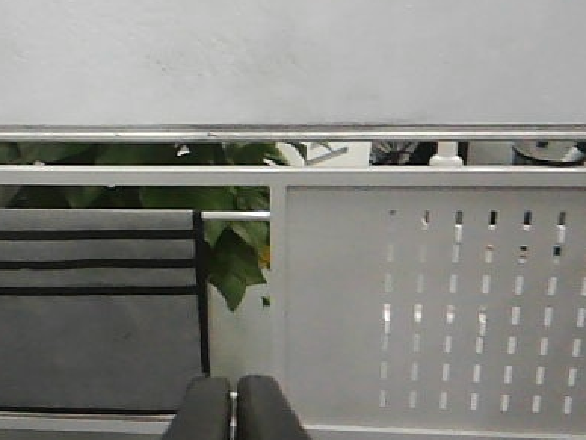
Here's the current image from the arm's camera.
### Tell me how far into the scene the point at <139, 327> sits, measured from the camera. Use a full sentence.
The camera sees the point at <139, 327> at a depth of 0.95 m.

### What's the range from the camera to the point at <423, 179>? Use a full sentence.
The camera sees the point at <423, 179> at a depth of 0.88 m.

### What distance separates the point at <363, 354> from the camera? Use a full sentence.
The z-distance from the camera to the point at <363, 354> is 0.98 m.

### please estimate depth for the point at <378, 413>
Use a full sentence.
The distance from the camera to the point at <378, 413> is 1.01 m.

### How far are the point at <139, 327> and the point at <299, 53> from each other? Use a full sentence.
Going straight from the point at <139, 327> to the point at <299, 53> covers 0.40 m.

